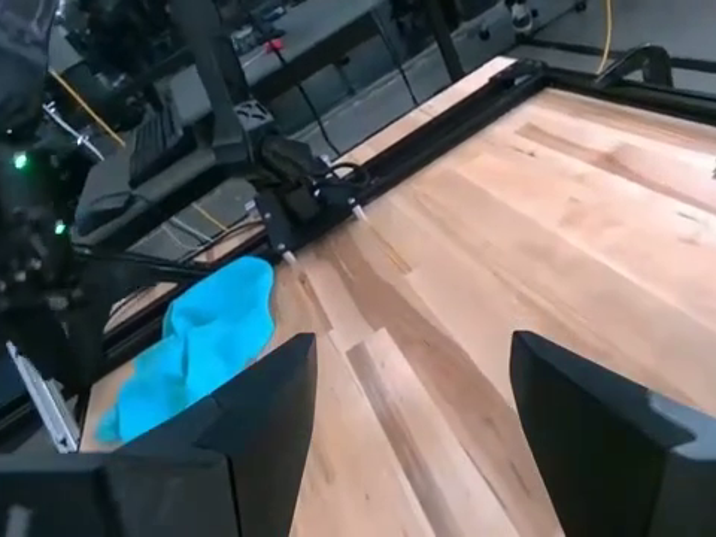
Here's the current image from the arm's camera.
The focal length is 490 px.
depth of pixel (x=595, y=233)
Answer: 42 centimeters.
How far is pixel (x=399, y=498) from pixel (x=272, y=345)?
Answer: 23 centimeters.
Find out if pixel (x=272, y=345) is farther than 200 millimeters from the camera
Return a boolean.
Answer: True
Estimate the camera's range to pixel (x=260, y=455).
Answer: 7 centimeters.
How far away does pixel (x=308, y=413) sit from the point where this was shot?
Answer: 10 centimeters.
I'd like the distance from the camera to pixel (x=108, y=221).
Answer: 90 centimeters.
